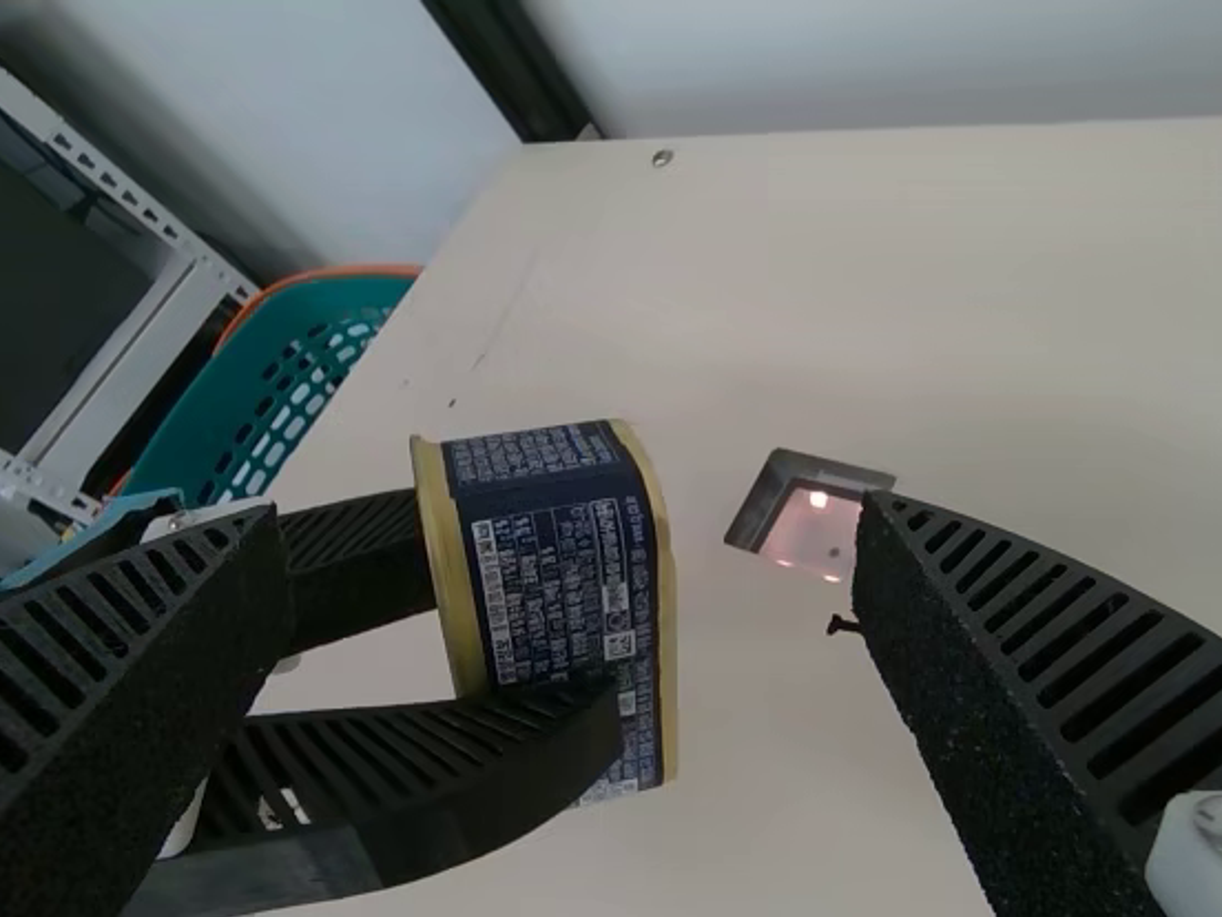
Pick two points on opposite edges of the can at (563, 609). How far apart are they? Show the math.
True size ≈ 4.8 cm
Edges: (443, 626), (673, 595)
Size in the image = √((673 - 443)² + (626 - 595)²) = 232 px
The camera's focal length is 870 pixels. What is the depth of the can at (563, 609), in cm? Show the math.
Distance from the camera = focal length × true size / size in the image = 870 × 4.8 / 232 = 18.0 cm
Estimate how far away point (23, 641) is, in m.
0.084
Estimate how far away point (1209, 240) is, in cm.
33.4
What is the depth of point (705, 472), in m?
0.410
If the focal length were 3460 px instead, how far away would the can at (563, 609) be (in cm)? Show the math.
Distance from the camera = focal length × true size / size in the image = 3460 × 4.8 / 232 = 71.6 cm
